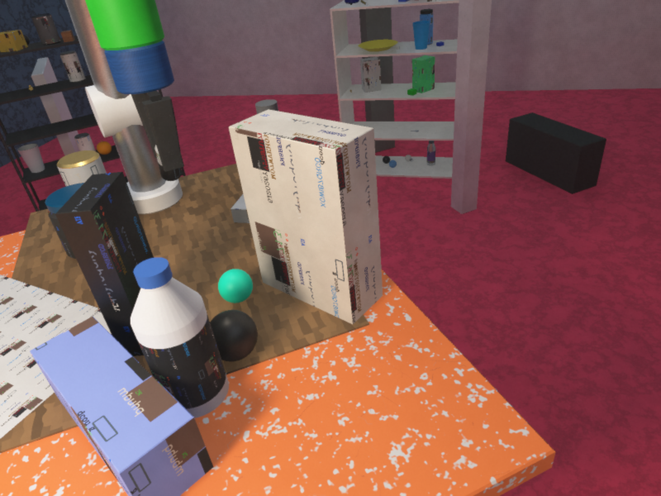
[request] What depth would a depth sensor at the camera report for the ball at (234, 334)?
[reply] It's 521 mm away.
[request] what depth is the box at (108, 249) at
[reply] Maybe 496 mm.
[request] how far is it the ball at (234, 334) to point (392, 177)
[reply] ~2226 mm
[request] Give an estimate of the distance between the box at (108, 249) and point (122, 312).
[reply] ~82 mm
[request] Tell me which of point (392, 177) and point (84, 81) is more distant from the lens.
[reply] That's point (392, 177).
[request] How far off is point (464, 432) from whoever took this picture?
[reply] I'd say 452 mm.
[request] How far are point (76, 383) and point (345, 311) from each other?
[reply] ~286 mm
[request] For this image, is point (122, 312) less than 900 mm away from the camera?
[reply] yes
